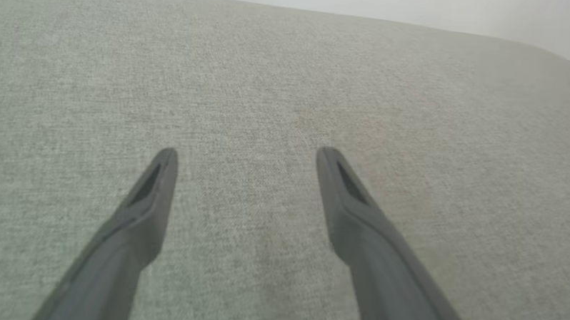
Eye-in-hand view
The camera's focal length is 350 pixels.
> How far is the surface at x=73, y=97 to the surface at x=311, y=277 (mm)? Roughly is fine. Return JSON.
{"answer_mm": 130}
> How much distance separates the camera from the surface at x=383, y=129 (mm)? Roughly is fine. Return JSON.
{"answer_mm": 209}
> From the camera, how far is the surface at x=393, y=205 (mm)? Roughly is fine. Return JSON.
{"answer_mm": 166}
